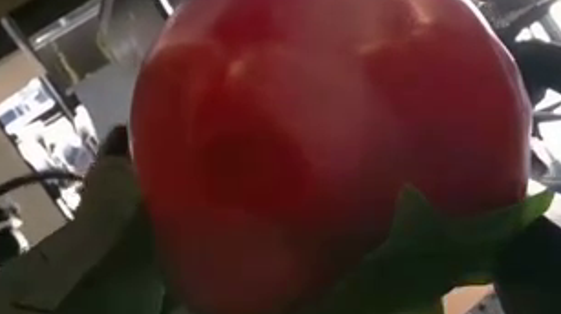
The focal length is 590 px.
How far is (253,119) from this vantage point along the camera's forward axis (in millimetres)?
85

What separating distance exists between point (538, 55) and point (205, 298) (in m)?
2.938

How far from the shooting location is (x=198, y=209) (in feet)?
0.297

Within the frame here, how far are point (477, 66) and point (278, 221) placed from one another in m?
0.038

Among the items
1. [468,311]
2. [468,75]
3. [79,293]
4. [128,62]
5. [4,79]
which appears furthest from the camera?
[4,79]

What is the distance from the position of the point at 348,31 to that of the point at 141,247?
1.67 inches

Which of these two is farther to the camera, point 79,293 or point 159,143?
point 159,143

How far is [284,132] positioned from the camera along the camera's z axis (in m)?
0.084

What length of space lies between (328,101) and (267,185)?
15 mm

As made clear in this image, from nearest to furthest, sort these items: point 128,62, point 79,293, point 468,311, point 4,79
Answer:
point 79,293, point 468,311, point 128,62, point 4,79

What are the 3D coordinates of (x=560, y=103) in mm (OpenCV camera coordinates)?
(1507, -292, 3156)

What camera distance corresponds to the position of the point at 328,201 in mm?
87

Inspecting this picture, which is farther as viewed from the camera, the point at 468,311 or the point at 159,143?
the point at 468,311

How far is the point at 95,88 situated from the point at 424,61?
336.6 cm

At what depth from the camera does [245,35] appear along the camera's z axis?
0.086 m

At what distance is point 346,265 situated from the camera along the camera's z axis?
0.300 ft

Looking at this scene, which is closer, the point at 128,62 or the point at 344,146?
the point at 344,146

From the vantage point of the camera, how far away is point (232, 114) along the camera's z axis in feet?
0.280

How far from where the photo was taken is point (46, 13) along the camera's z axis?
11.106ft

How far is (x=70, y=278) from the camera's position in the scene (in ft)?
0.222

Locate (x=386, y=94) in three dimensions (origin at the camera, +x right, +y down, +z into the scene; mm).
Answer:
(15, -9, 85)

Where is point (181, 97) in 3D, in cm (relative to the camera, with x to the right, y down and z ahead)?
(-1.5, -0.9, 8.9)

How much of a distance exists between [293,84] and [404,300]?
39 mm
